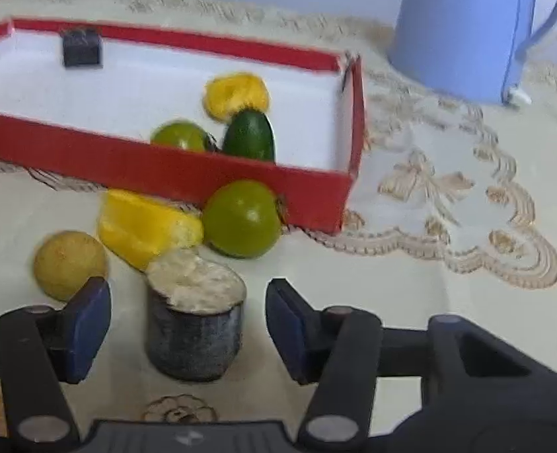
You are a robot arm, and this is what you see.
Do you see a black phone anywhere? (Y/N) N
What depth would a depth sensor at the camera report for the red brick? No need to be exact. I can't spot any red brick.
